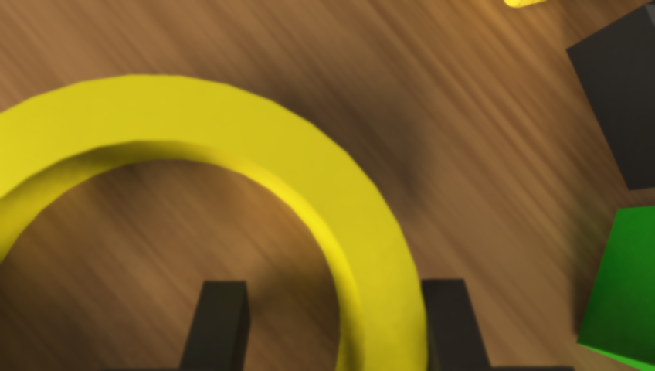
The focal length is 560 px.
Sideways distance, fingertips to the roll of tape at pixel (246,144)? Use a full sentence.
The off-center distance of the roll of tape at pixel (246,144) from the gripper centerline is 1.7 cm left.
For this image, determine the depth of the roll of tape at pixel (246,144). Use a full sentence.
The z-distance from the camera to the roll of tape at pixel (246,144) is 10.4 cm.
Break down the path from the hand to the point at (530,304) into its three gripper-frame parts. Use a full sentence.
For the tool tip to get to the point at (530,304), move it 4.8 cm right, 1.4 cm down and 1.3 cm forward.
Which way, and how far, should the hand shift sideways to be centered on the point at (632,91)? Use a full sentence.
Relative to the jaws, the side-to-side position of the point at (632,91) is 6.9 cm right.
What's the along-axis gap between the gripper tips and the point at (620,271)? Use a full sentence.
Along the tool axis, the point at (620,271) sits beyond the tool tip by 1.3 cm.
